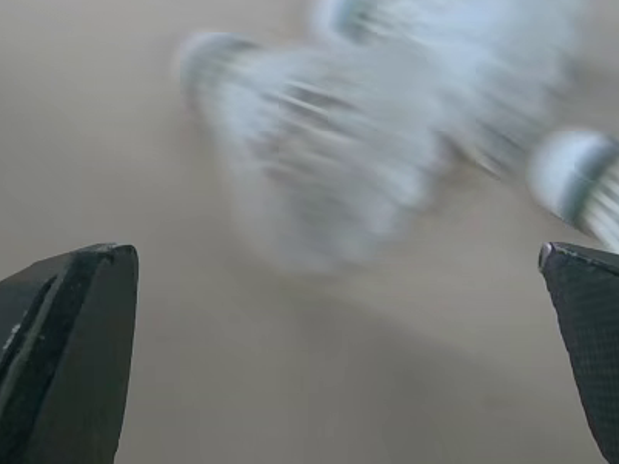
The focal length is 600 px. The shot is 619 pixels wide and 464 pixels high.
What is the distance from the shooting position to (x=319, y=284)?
15.3 cm

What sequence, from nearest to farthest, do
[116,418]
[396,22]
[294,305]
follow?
[116,418] → [294,305] → [396,22]

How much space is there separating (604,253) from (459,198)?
0.085 meters

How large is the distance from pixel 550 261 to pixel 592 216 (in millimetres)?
89

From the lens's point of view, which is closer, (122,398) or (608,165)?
(122,398)

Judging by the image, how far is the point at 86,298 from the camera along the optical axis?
73 millimetres

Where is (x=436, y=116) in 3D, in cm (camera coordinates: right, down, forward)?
(3.9, -3.6, 18.8)

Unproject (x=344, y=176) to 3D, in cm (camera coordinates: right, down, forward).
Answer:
(1.0, -1.6, 17.6)

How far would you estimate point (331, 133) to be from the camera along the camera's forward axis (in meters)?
0.180

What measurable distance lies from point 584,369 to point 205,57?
0.151 m

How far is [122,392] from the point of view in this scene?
88mm

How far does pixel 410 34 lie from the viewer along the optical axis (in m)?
0.200

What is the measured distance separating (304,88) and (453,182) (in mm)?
53

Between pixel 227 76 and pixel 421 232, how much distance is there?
0.254 ft

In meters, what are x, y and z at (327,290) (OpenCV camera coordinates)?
(0.004, 0.014, 0.152)

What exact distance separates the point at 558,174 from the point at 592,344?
107mm

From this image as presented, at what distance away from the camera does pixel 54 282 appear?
73 mm

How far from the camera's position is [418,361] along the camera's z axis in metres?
0.135

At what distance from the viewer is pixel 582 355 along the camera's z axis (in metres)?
0.093

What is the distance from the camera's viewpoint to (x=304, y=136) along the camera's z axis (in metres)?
0.179

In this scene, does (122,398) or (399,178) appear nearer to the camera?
(122,398)

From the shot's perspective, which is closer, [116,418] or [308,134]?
[116,418]

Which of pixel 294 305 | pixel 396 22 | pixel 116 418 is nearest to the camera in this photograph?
pixel 116 418
